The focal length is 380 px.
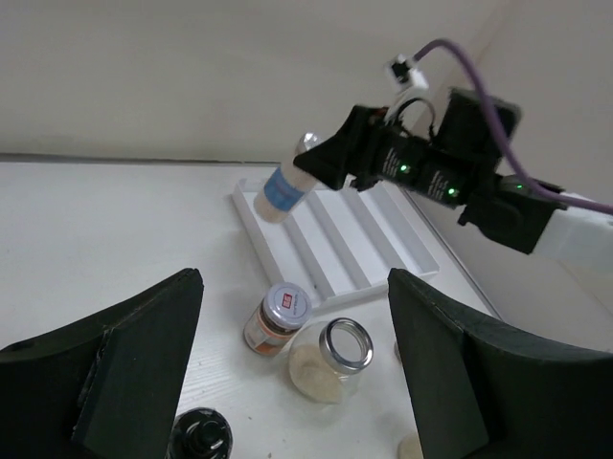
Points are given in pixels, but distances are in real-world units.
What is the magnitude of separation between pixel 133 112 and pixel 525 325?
34.53 inches

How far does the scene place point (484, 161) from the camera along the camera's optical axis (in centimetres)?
36.4

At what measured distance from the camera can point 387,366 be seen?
0.58 meters

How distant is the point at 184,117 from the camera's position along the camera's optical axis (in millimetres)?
627

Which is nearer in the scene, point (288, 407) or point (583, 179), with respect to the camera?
point (288, 407)

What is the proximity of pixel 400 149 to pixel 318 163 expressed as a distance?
0.348 feet

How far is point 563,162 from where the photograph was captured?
73.8cm

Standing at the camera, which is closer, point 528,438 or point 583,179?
point 528,438

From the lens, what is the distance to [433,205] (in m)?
0.96

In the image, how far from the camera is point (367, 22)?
0.65 metres

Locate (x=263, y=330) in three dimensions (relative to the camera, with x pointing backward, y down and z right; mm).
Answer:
(-469, 120, -57)

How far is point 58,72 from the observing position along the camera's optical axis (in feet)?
1.60

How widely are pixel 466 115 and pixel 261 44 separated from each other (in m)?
0.38

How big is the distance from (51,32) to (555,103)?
33.73 inches

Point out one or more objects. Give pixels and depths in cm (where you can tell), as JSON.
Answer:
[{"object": "clear glass jar", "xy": [330, 358]}, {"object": "red-white capped jar", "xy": [279, 317], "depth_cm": 44.9}]

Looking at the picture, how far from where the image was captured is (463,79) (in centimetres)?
89.2

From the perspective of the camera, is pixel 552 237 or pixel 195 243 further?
pixel 195 243

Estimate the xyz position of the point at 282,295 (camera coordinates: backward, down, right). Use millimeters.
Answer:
(-468, 76, -34)
